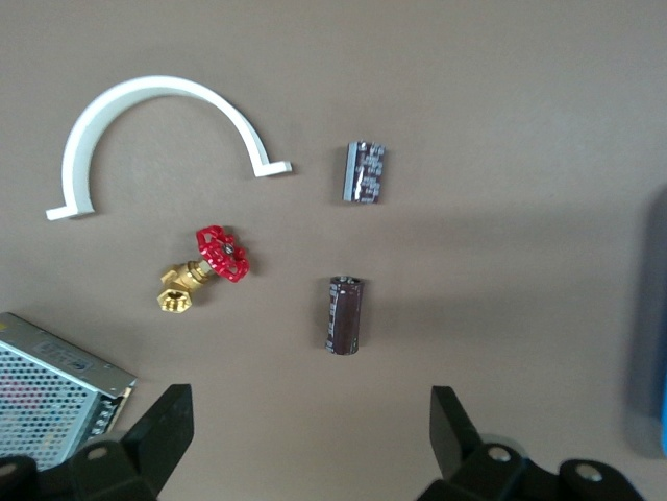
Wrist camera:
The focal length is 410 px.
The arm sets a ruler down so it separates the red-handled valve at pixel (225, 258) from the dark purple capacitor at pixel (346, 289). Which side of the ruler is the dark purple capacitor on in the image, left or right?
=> right
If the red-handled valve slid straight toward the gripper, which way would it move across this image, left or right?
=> right
